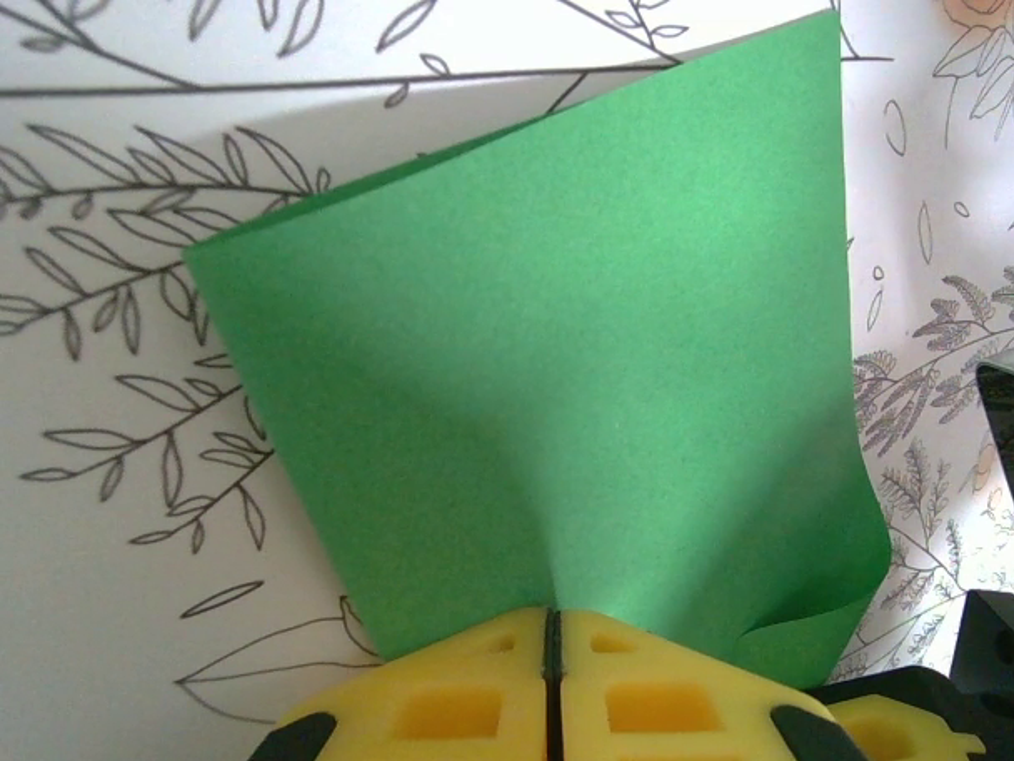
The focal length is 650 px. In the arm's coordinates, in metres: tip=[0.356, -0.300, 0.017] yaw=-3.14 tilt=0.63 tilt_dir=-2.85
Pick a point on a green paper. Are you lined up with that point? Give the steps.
Green paper: at (542, 357)
Where the gripper would land if it went straight down: (547, 635)
Offset right in the picture ≈ -0.002 m
Offset up in the picture ≈ 0.042 m
Picture right, in the arm's axes = (cos(yaw), sin(yaw)) = (cos(-3.14), sin(-3.14)) = (-1.000, -0.002)
Picture up, in the arm's axes = (-sin(yaw), cos(yaw)) = (0.002, -1.000)
Move = offset right × picture right + offset up × picture up = -0.002 × (-1.000, -0.002) + 0.042 × (0.002, -1.000) = (0.002, -0.042) m
Target = tip + move = (0.356, -0.300) + (0.002, -0.042) = (0.358, -0.342) m
Length of the move = √(0.002² + (-0.042)²) = 0.042 m
Lined up (within 0.02 m)? 0.042 ≥ 0.02, so no
